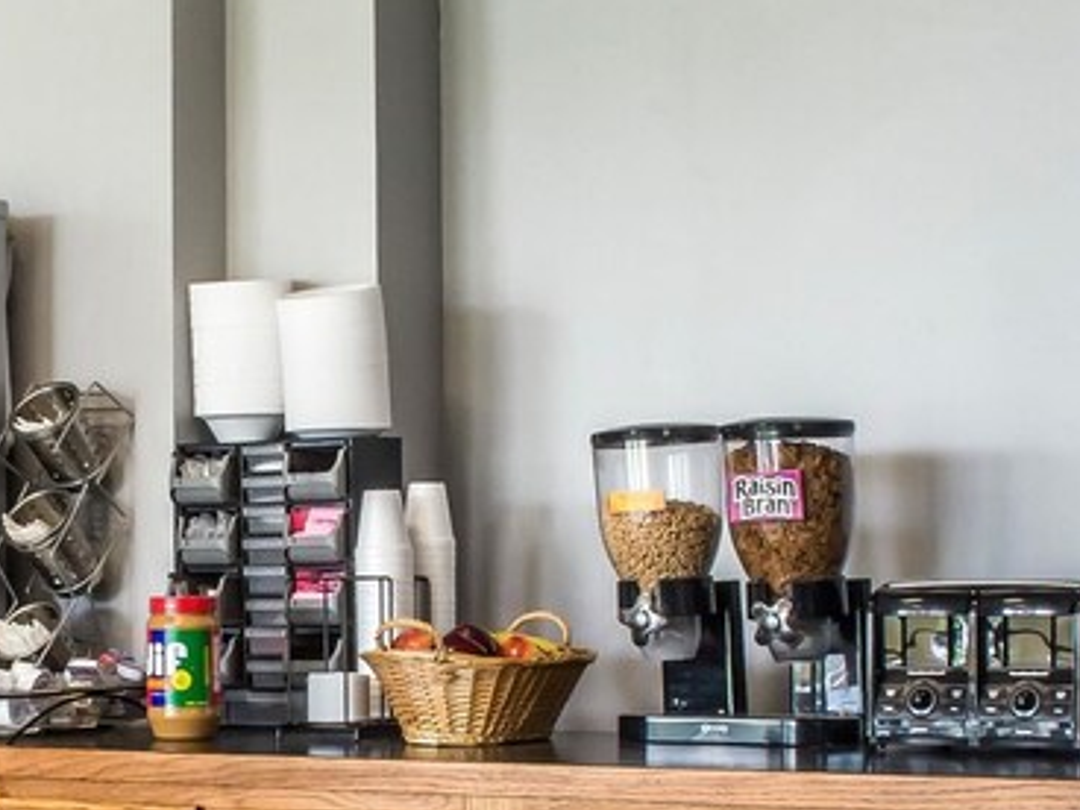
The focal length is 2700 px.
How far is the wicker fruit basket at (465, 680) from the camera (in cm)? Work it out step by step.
Edges: (368, 667), (595, 655)
True span ≈ 32.3 cm
Span in pixels = √((595 - 368)² + (667 - 655)²) = 227 px
Depth = focal length × true span / span in pixels = 2700 × 32.3 / 227 = 384.2 cm
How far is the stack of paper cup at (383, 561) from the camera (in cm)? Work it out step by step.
Edges: (378, 488), (378, 648)
True span ≈ 24.8 cm
Span in pixels = 648 - 488 = 160 px
Depth = focal length × true span / span in pixels = 2700 × 24.8 / 160 = 418.5 cm
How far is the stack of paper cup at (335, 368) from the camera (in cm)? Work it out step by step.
Edges: (334, 284), (334, 434)
True span ≈ 23.8 cm
Span in pixels = 434 - 284 = 150 px
Depth = focal length × true span / span in pixels = 2700 × 23.8 / 150 = 428.4 cm
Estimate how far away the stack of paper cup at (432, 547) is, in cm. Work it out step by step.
Edges: (426, 481), (443, 632)
True span ≈ 24.2 cm
Span in pixels = √((443 - 426)² + (632 - 481)²) = 152 px
Depth = focal length × true span / span in pixels = 2700 × 24.2 / 152 = 429.9 cm
